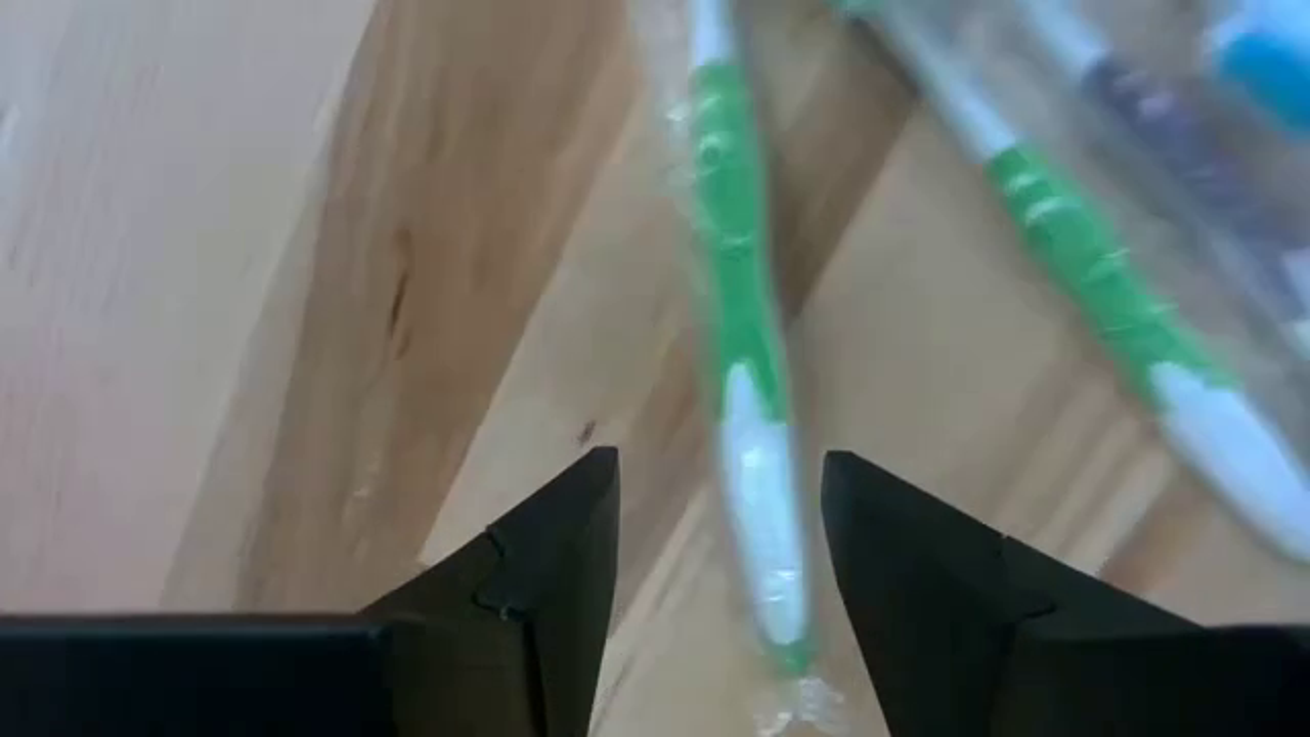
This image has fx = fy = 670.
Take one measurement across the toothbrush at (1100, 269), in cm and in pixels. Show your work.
Physical span ≈ 1.3 cm
Edge pixels: (1070, 295), (1125, 250)
Apparent span = √((1125 − 1070)² + (295 − 250)²) = 71 px
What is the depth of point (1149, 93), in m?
0.118
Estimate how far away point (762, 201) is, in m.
0.123
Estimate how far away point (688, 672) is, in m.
0.150
